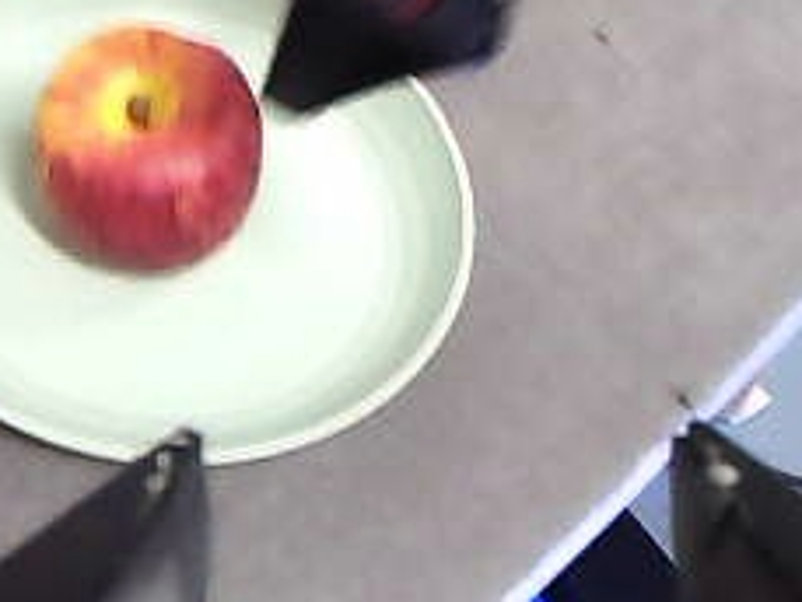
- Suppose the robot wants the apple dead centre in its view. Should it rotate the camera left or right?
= left
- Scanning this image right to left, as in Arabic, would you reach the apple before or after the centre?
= after
